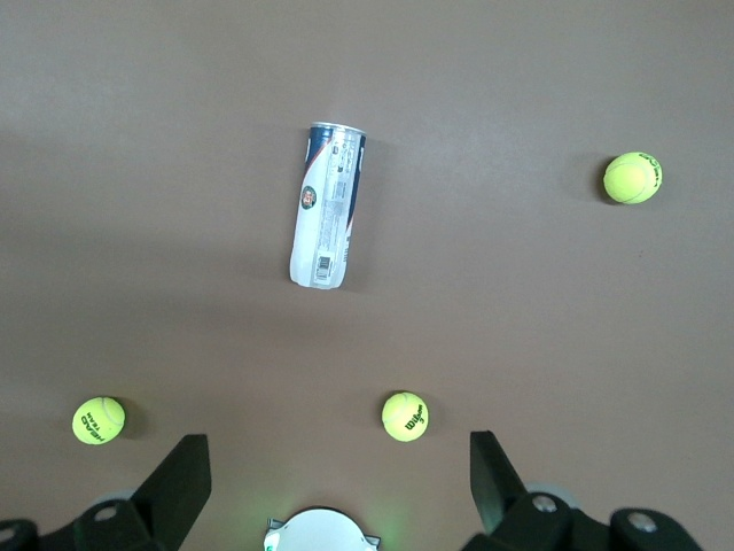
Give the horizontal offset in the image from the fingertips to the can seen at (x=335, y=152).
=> Estimate: 0.028 m left.
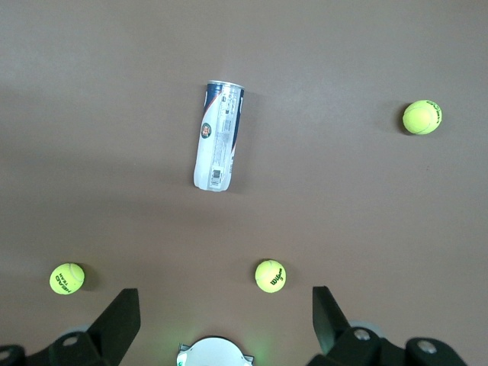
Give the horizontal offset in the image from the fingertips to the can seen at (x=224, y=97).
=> Estimate: 0.025 m left.
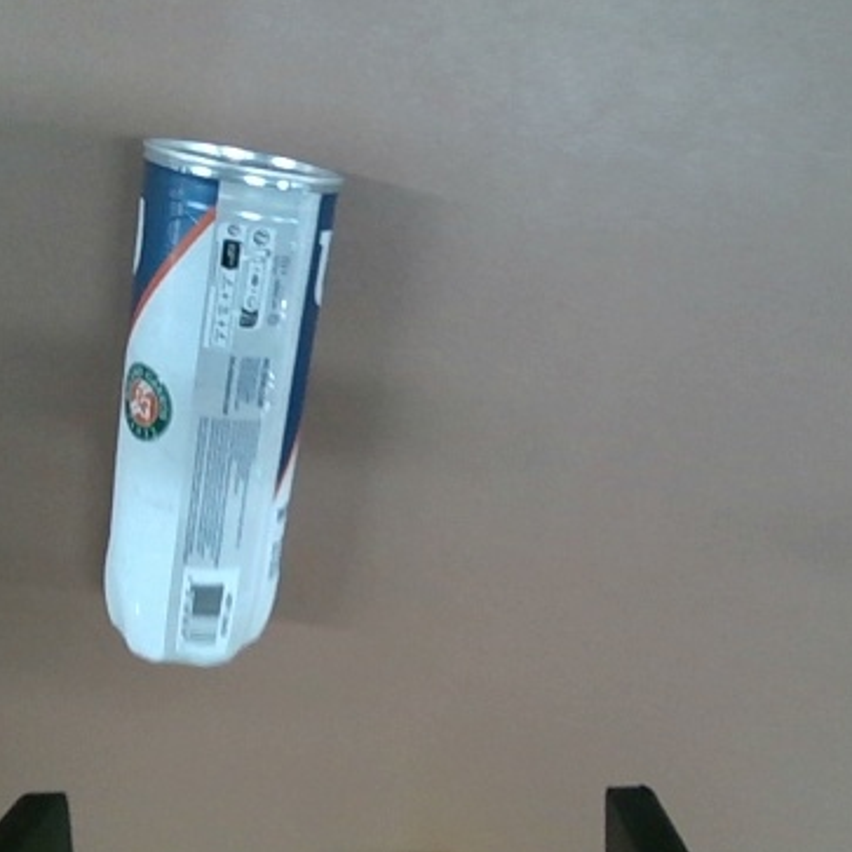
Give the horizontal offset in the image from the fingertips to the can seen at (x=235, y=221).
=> Estimate: 0.045 m left.
